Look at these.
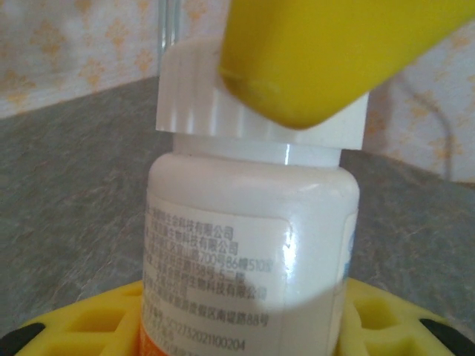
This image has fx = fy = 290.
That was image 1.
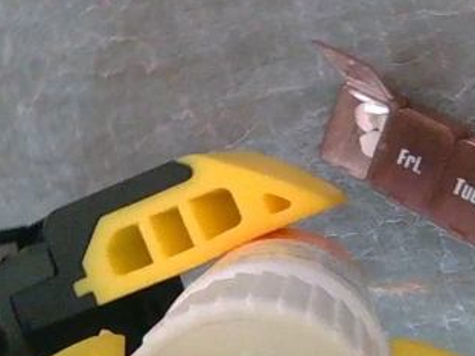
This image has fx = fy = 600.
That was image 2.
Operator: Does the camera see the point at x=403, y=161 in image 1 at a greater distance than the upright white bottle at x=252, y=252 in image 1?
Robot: Yep
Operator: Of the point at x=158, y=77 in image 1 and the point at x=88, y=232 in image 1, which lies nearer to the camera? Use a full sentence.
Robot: Looking at the point at x=158, y=77 in image 1 and the point at x=88, y=232 in image 1, what sits nearer the lens is the point at x=88, y=232 in image 1.
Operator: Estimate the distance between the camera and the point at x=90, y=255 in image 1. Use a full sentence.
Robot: The point at x=90, y=255 in image 1 sits 26 cm from the camera.
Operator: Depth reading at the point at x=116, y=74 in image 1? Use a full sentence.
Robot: Along the camera's viewing axis, the point at x=116, y=74 in image 1 is 60 cm out.
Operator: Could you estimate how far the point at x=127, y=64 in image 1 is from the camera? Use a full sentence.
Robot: The camera depth at the point at x=127, y=64 in image 1 is 62 cm.
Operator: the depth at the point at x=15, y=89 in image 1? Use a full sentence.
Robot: As far as I can tell, the point at x=15, y=89 in image 1 is 43 cm from the camera.
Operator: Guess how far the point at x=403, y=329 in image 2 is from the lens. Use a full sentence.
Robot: The estimated depth of the point at x=403, y=329 in image 2 from the camera is 29 cm.
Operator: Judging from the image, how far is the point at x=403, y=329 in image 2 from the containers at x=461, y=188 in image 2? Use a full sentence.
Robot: The distance of the point at x=403, y=329 in image 2 from the containers at x=461, y=188 in image 2 is about 9 cm.
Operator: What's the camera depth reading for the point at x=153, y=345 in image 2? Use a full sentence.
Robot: The depth of the point at x=153, y=345 in image 2 is 8 cm.
